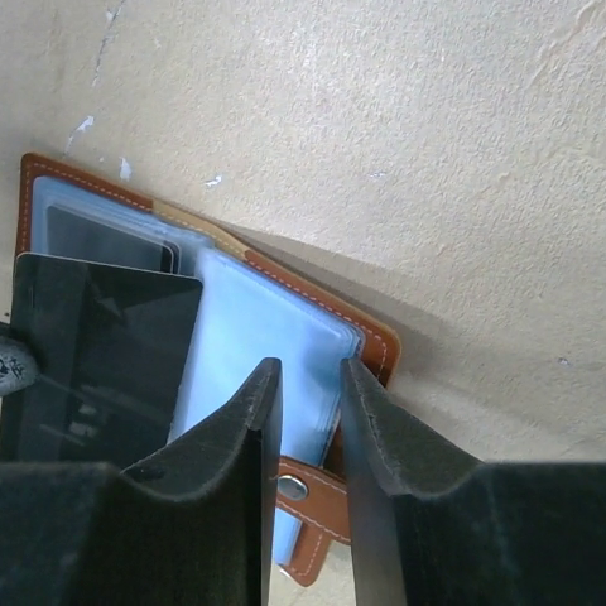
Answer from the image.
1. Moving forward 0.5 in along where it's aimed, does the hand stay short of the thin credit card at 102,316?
yes
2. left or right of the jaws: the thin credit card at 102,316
left
